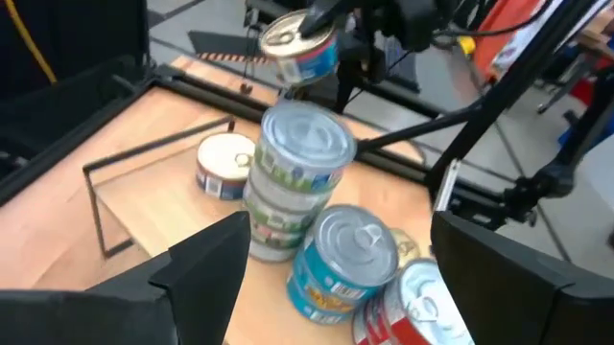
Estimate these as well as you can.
How would you describe where the top tin at (352, 236) is, relative to the fingers, on all three gripper axes? Round it. Spell it out.
Answer: right by three centimetres, then down by ten centimetres, then forward by sixteen centimetres
Say whether the green-labelled tuna tin at (305, 148) is less than 30 centimetres from the pincer tips. (yes/no)
Answer: yes
What is the distance that the fingertips are from the blue-labelled salmon tin at (327, 317)? Round it. Spell it out.
Answer: twenty-four centimetres
